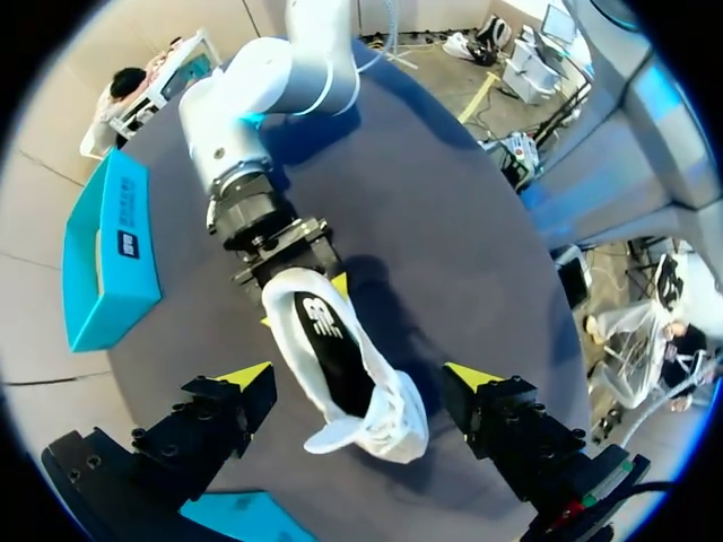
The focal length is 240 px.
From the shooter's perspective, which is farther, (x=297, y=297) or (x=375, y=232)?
(x=375, y=232)

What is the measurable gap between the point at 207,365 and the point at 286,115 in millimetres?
470

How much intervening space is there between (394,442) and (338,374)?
0.107 m

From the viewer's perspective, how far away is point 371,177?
1.115ft

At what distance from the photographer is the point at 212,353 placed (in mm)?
316

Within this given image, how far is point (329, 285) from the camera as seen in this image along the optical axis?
0.240 meters

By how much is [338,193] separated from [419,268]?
160 mm

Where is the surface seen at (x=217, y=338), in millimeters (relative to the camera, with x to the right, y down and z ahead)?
(-224, 97, 319)

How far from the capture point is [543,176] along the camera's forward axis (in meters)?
0.521

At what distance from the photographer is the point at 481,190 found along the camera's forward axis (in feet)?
1.082

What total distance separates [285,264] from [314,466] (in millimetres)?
318

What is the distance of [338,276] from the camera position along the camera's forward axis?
0.901 feet

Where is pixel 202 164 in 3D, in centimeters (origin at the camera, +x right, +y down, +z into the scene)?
(-18.6, -13.3, 21.5)

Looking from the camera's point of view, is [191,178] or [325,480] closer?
[325,480]

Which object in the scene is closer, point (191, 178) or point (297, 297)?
point (297, 297)

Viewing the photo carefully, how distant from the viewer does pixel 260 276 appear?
0.888ft

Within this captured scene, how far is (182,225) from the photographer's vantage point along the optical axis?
1.144 feet
